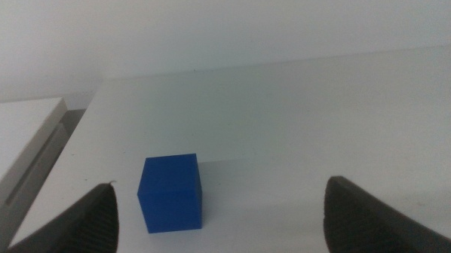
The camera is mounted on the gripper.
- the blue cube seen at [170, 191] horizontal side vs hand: left
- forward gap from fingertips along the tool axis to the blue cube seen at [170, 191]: 0.146 metres
